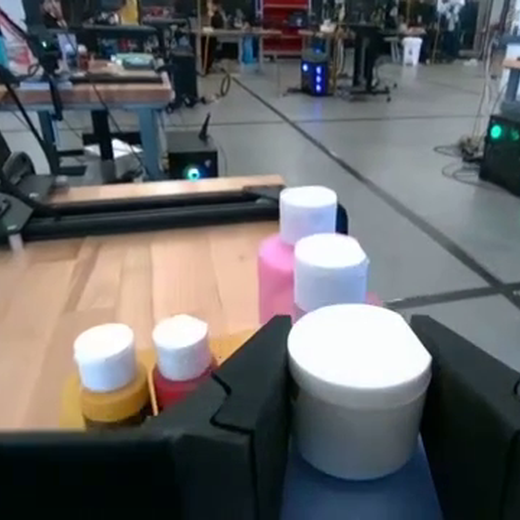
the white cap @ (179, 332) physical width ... 2.4 cm
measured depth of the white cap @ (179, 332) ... 23.1 cm
